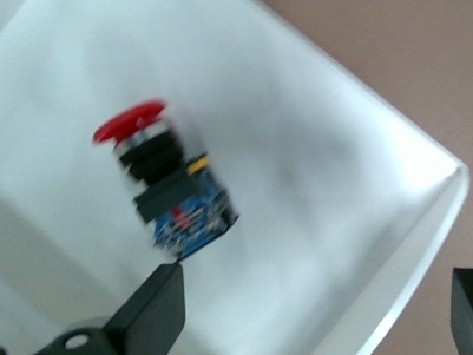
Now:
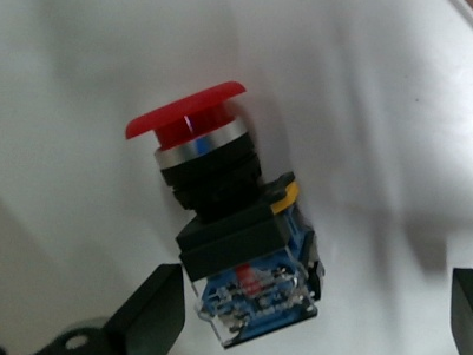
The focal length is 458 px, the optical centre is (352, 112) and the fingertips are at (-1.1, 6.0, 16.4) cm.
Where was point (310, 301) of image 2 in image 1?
[222, 224]
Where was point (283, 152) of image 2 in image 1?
[199, 141]
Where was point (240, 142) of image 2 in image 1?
[165, 134]
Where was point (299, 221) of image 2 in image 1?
[213, 180]
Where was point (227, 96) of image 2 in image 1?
[154, 108]
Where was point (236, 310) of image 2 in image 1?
[176, 239]
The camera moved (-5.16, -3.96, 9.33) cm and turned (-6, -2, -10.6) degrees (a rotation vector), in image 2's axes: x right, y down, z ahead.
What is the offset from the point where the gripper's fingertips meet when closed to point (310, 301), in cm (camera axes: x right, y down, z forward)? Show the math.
In image 1: (222, 224)
Lens distortion: small
Without the rotation = (222, 224) rotated by (6, 2, 10.6) degrees = (228, 150)
Disparity in y = 150 - 301 = -151 px
Pixels from centre = 150 - 112 = 38 px
Depth = (focal length × move down - pixels from centre × move ahead) / disparity = (458 × (-3.96) - 38 × 9.33) / (-151) = (-1813.68 - 354.54) / (-151) = -2168.22 / (-151) = 14.4 cm
Right of the camera = (x - centre x) × depth / focal length = (310 - 352) × 14.4 / 458 = -1.3 cm
Down from the camera = (y - centre y) × depth / focal length = (301 - 112) × 14.4 / 458 = 5.9 cm
From the fingertips = (right, down, depth) - fingertips = (-1.3, 5.9, 14.4) - (-1.1, 6.0, 16.4) = (-0.2, -0.1, -2.0) cm
Between the fingers? yes
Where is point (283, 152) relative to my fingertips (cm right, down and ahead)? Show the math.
In image 1: (199, 141)
Lens distortion: small
Without the rotation = (199, 141) rotated by (6, 2, 10.6) degrees = (218, 66)
Disparity in y = 66 - 152 = -86 px
Pixels from centre = 66 - 112 = -46 px
Depth = (focal length × move down - pixels from centre × move ahead) / disparity = (458 × (-3.96) - (-46) × 9.33) / (-86) = (-1813.68 - (-429.18)) / (-86) = -1384.5 / (-86) = 16.1 cm
Right of the camera = (x - centre x) × depth / focal length = (283 - 352) × 16.1 / 458 = -2.4 cm
Down from the camera = (y - centre y) × depth / focal length = (152 - 112) × 16.1 / 458 = 1.4 cm
From the fingertips = (right, down, depth) - fingertips = (-2.4, 1.4, 16.1) - (-1.1, 6.0, 16.4) = (-1.3, -4.6, -0.3) cm
Between the fingers? no
